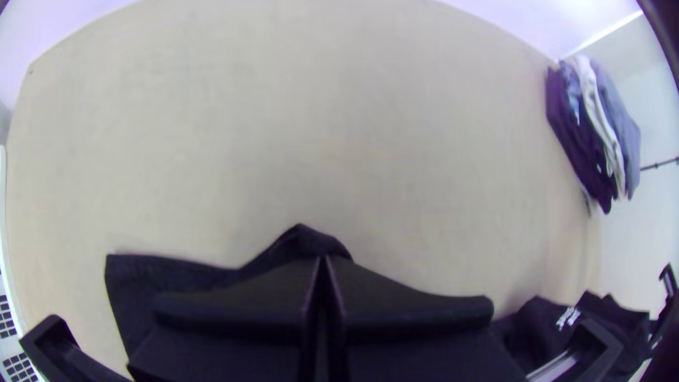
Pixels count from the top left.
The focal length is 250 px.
sensor-to-point (234, 56) distance (centimeters) = 17.3
point (461, 38) z distance from camera (centimeters) = 26.9
point (256, 248) or point (428, 194) farther away = point (428, 194)
point (130, 318) camera depth (centimeters) = 10.6
viewer distance to point (262, 128) (centimeters) = 17.2
